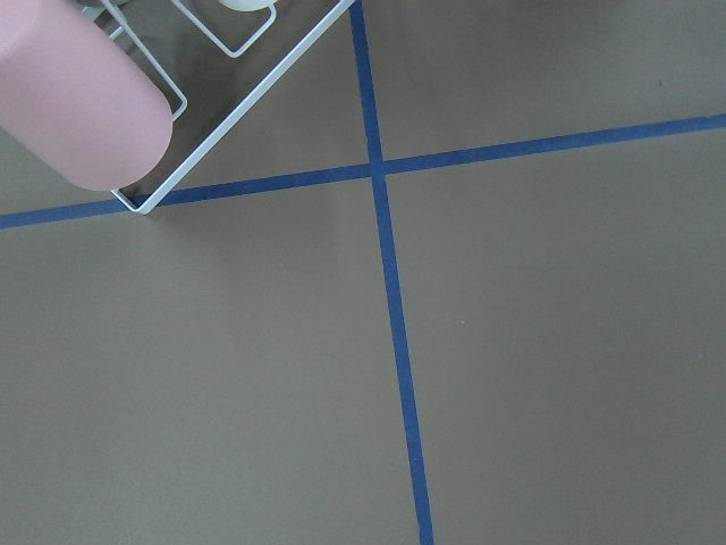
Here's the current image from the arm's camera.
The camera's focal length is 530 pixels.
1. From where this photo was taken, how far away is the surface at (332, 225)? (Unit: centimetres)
37.3 cm
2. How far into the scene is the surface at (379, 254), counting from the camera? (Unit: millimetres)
372 mm
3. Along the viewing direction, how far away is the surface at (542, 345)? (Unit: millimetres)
367 mm
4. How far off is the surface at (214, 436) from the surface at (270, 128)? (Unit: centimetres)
22.1 cm
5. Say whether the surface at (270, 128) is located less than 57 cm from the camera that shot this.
yes
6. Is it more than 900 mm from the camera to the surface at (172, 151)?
no
